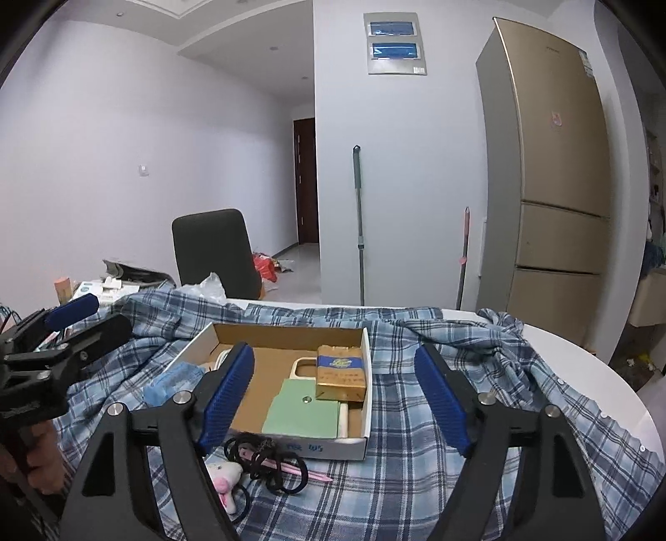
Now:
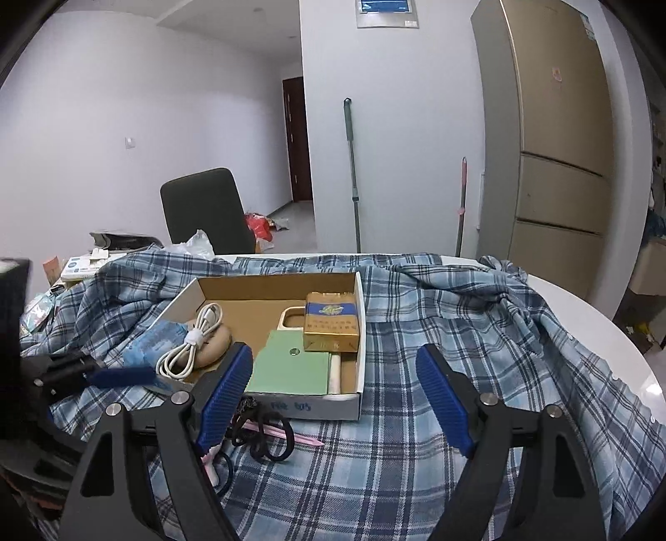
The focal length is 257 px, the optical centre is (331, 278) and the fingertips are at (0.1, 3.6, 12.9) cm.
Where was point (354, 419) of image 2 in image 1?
[359, 459]
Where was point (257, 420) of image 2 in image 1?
[274, 458]
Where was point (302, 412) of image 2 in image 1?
[315, 452]
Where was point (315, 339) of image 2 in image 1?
[326, 389]
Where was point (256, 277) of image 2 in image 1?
[269, 326]
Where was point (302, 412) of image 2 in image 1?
[314, 452]
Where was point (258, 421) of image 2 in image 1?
[276, 460]
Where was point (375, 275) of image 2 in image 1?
[380, 329]
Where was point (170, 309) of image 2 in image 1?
[188, 351]
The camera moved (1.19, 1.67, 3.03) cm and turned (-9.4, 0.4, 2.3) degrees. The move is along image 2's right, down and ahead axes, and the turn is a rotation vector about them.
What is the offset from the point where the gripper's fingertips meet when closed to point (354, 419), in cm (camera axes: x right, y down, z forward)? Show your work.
In image 1: (359, 459)
Lens distortion: too large to triangulate
Depth ~ 18.3 cm
Right of the camera ~ 1.8 cm
Down from the camera ~ 11.3 cm
Offset = (right, down, depth) - fingertips = (1.8, 11.3, 18.3) - (0.1, 3.6, 12.9) = (1.7, 7.7, 5.4) cm
Between the fingers? no
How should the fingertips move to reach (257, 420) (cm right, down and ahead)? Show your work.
In image 1: (274, 458)
Lens distortion: large, but it mostly cancels out here
Corrected for the turn = (274, 458) rotated by (9.4, -0.4, -2.3) degrees = (283, 403)
Disparity in x = 283 - 257 = 26 px
Pixels from centre = 283 - 331 = -48 px
Depth = (focal length * move right - pixels from centre * move ahead) / disparity = (257 * 1.19 - (-48) * 3.03) / 26 = (305.83 - (-145.44)) / 26 = 451.27 / 26 = 17.4 cm
Right of the camera ~ -5.9 cm
Down from the camera ~ 11.3 cm
Offset = (right, down, depth) - fingertips = (-5.9, 11.3, 17.4) - (0.1, 3.6, 12.9) = (-6.0, 7.7, 4.5) cm
Between the fingers? no
